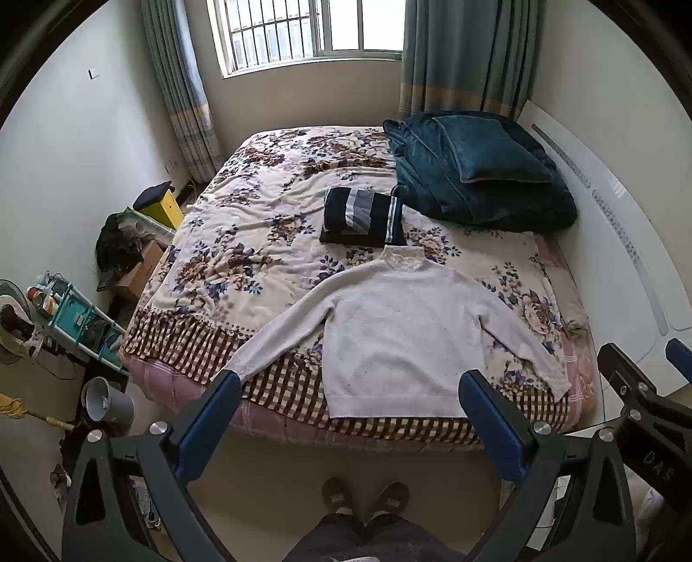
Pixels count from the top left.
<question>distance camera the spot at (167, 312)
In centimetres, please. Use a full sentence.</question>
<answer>Seen from the camera, the spot at (167, 312) lies at a depth of 74.3 centimeters.</answer>
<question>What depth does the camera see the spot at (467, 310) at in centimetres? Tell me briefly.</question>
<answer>The depth of the spot at (467, 310) is 72.2 centimeters.</answer>
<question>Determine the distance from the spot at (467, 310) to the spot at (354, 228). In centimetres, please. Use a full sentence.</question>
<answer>A straight line from the spot at (467, 310) to the spot at (354, 228) would be 43.1 centimeters long.</answer>
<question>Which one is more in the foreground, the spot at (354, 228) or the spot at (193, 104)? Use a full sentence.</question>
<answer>In the comparison between the spot at (354, 228) and the spot at (193, 104), the closer to the camera is the spot at (354, 228).</answer>
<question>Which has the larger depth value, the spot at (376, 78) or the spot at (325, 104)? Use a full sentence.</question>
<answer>Comparing the spot at (376, 78) with the spot at (325, 104), the object at greater depth is the spot at (325, 104).</answer>
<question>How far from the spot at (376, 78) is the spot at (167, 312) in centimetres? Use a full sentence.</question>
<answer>distance from the spot at (167, 312) to the spot at (376, 78) is roughly 171.2 centimeters</answer>
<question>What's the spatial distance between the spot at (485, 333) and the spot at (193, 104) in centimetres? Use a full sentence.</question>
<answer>distance from the spot at (485, 333) to the spot at (193, 104) is roughly 218.5 centimeters</answer>
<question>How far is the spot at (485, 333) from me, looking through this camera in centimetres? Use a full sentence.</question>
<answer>The camera sees the spot at (485, 333) at a depth of 67.8 centimeters.</answer>
